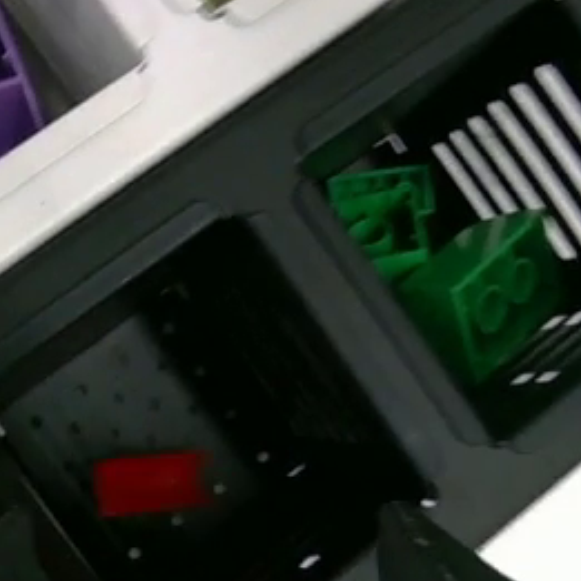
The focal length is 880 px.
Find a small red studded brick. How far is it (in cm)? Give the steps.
Location: (150, 486)
Edge pixels: (94, 490), (203, 479)
Apparent size = sqrt((203 - 94)^2 + (490 - 479)^2) = 110 px
Real size ≈ 3.5 cm
Depth = focal length * real size / apparent size = 880 * 3.5 / 110 = 28.0 cm
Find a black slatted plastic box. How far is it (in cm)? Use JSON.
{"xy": [188, 205], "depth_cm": 18.1}
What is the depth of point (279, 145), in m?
0.185
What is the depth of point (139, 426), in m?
0.290
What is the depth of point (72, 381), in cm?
28.5
